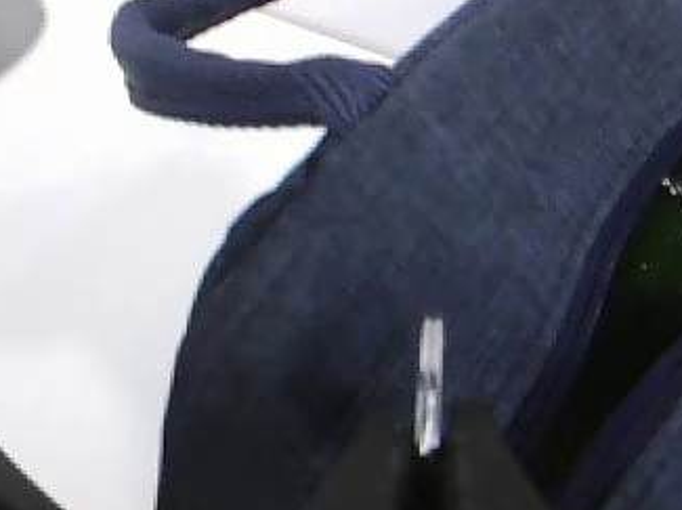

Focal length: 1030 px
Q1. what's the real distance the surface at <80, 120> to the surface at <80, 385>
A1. 16.8 centimetres

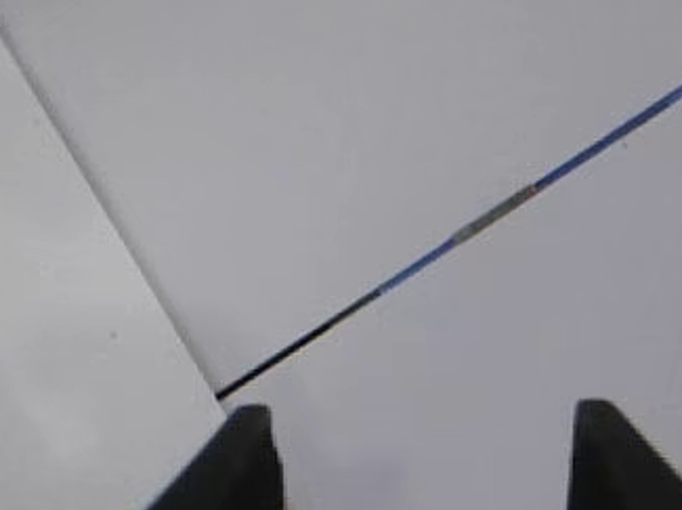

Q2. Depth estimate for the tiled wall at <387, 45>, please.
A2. 44.0 centimetres

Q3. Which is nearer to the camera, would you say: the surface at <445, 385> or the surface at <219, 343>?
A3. the surface at <445, 385>

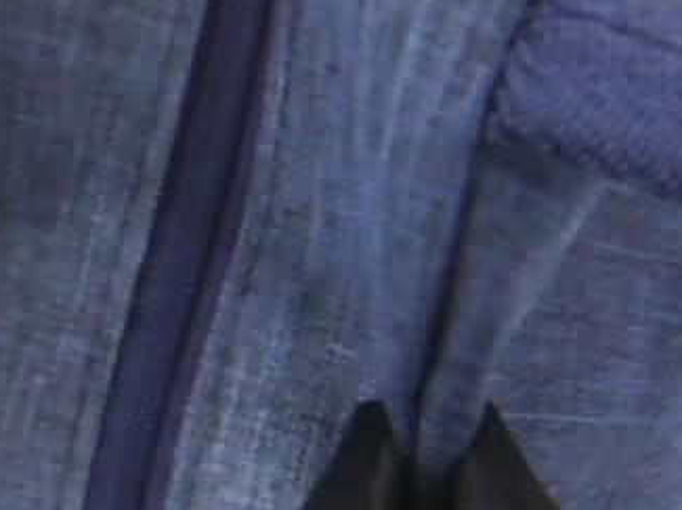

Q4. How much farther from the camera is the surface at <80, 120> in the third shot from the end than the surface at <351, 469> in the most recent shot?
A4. 41.7 centimetres

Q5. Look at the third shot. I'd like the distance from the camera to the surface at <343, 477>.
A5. 9.8 centimetres

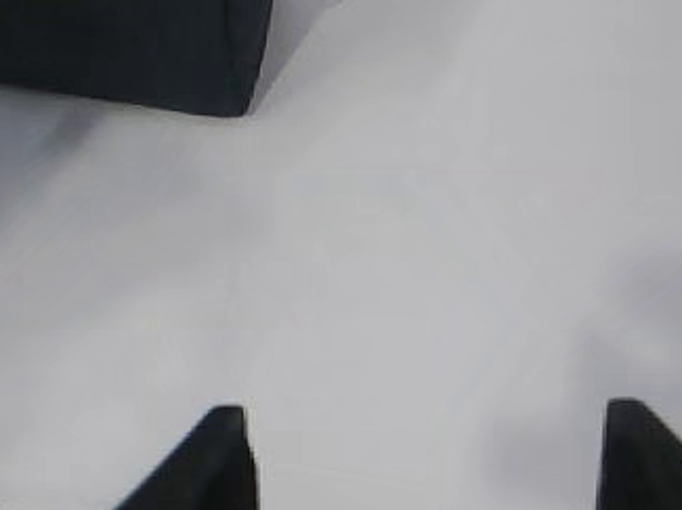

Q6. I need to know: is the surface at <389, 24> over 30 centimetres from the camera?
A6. yes

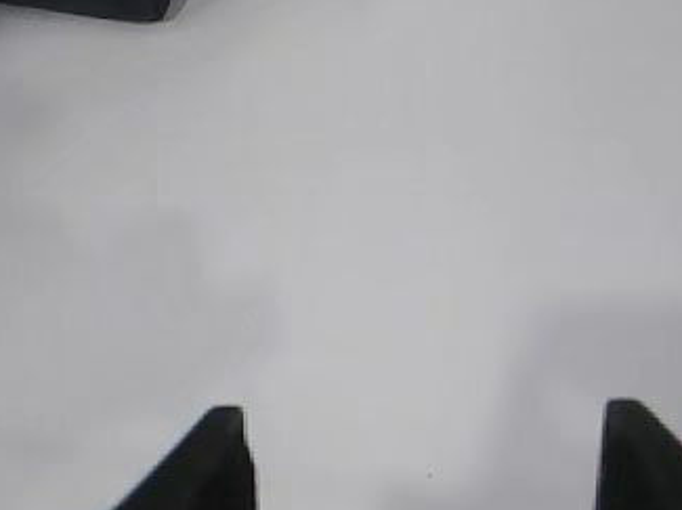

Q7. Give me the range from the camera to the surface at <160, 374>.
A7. 37.8 centimetres

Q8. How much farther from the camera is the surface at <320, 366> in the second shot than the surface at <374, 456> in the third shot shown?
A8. 39.5 centimetres

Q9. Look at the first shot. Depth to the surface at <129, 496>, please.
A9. 35.9 centimetres

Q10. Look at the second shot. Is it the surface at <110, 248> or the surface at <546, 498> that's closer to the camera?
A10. the surface at <546, 498>

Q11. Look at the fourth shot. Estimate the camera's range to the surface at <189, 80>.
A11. 52.7 centimetres

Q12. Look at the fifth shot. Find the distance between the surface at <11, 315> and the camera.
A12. 39.0 centimetres

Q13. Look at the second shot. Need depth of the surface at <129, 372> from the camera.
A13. 50.3 centimetres

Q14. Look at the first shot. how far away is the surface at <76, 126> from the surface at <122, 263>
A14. 10.3 centimetres

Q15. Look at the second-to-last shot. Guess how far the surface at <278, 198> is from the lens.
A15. 52.1 centimetres

